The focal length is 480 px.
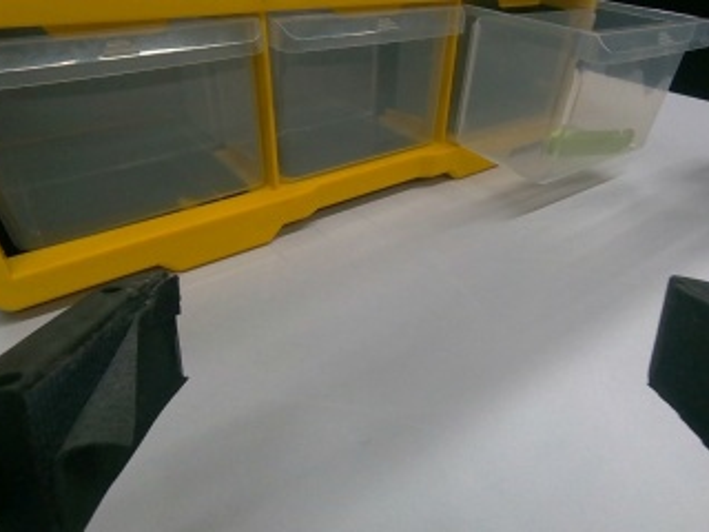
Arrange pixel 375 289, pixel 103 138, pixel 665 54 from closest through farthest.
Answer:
pixel 103 138 < pixel 375 289 < pixel 665 54

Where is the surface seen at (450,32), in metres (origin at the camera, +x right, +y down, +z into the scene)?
(0.053, -0.129, 0.263)

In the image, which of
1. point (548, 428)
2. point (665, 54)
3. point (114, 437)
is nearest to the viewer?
point (114, 437)

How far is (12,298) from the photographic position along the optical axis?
0.627 feet

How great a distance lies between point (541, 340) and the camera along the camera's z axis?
0.202 m

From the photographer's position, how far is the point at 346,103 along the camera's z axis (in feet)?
0.841

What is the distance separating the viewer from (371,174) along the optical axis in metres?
0.284

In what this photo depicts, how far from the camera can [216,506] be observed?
141 mm

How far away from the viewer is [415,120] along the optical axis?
0.295 metres

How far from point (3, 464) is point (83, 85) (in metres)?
0.164

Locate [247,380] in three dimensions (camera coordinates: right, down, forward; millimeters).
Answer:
(-40, 43, 181)

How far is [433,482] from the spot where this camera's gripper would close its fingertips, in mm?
70

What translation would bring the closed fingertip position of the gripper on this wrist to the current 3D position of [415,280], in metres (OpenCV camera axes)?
(0.018, -0.001, 0.122)

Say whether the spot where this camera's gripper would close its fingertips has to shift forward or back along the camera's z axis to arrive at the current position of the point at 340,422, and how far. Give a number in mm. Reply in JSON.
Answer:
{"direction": "forward", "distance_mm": 53}

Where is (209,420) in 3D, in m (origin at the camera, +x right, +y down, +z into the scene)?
(-0.050, 0.053, 0.166)

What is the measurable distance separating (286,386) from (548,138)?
19.0 centimetres

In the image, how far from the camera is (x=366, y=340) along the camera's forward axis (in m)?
0.200

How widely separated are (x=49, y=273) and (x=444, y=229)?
19.5 cm

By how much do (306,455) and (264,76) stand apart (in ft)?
0.530

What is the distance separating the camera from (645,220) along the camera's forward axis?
0.292 meters

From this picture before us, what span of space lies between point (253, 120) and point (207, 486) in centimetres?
16.0

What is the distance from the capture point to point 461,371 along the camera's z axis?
0.187 meters

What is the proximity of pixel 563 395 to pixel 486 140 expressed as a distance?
6.65 inches

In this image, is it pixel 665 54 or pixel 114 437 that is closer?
pixel 114 437

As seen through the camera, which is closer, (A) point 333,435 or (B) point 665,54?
(A) point 333,435

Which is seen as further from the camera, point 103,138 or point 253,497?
point 103,138

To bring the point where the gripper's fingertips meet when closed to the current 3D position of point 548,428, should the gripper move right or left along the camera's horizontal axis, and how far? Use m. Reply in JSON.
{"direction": "right", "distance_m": 0.055}
